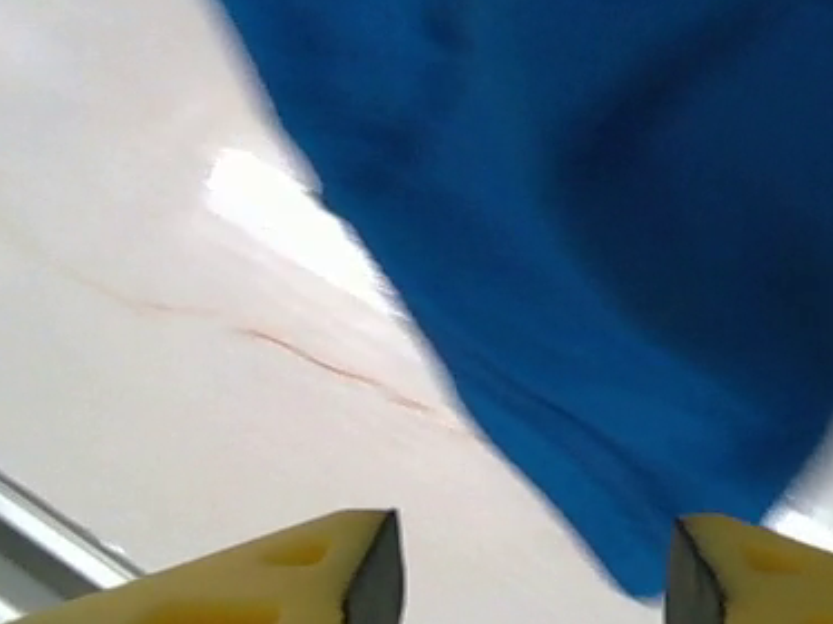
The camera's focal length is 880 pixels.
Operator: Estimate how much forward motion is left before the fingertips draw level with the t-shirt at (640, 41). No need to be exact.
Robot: 6cm
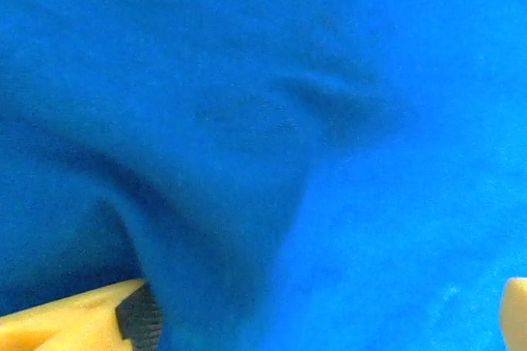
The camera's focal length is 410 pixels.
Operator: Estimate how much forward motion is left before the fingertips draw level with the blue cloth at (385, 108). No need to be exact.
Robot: 5cm
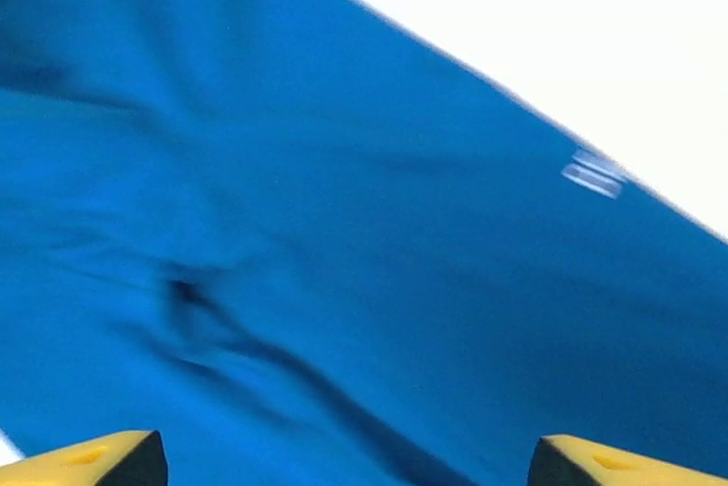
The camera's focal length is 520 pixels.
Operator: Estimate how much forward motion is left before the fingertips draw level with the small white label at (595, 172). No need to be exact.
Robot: 12cm
